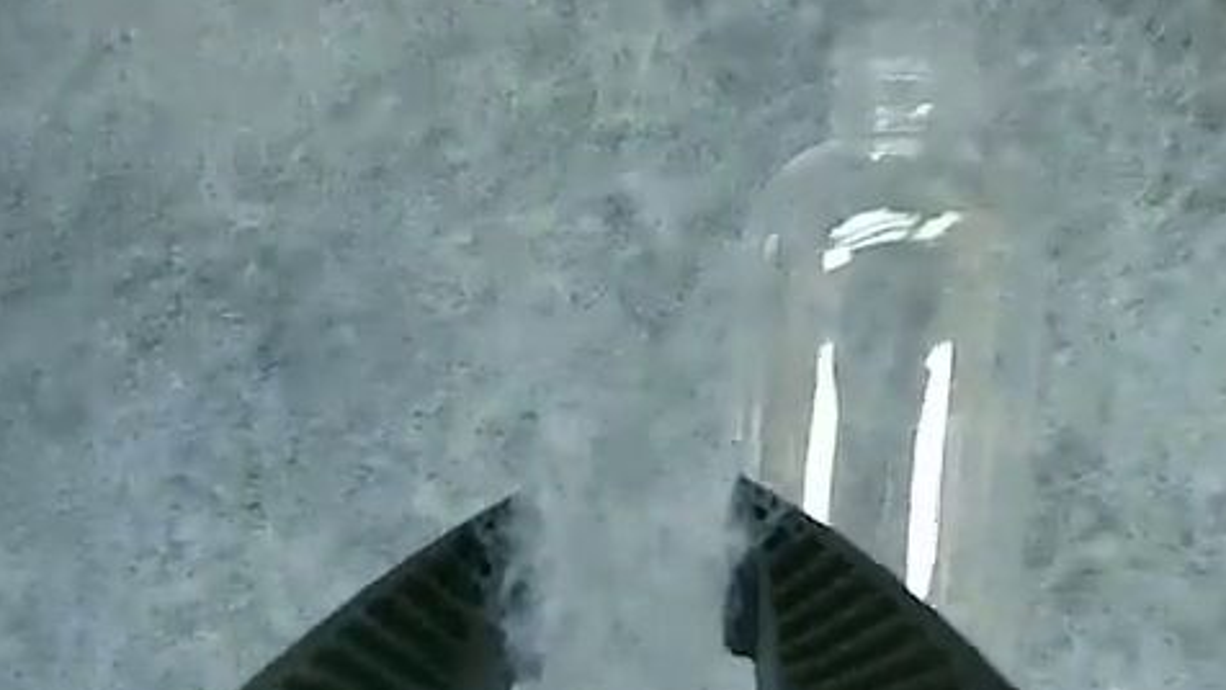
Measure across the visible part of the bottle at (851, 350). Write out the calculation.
Physical span ≈ 4.5 cm
Edges: (739, 344), (1040, 362)
Span in the image = sqrt((1040 - 739)^2 + (362 - 344)^2) = 302 px
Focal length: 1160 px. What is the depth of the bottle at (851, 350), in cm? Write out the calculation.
Distance from the camera = focal length * physical span / span in the image = 1160 * 4.5 / 302 = 17.3 cm
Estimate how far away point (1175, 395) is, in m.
0.172
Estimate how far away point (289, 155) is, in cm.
19.5
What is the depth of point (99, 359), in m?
0.205
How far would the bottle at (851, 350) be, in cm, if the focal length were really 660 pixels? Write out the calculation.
Distance from the camera = focal length * physical span / span in the image = 660 * 4.5 / 302 = 9.8 cm
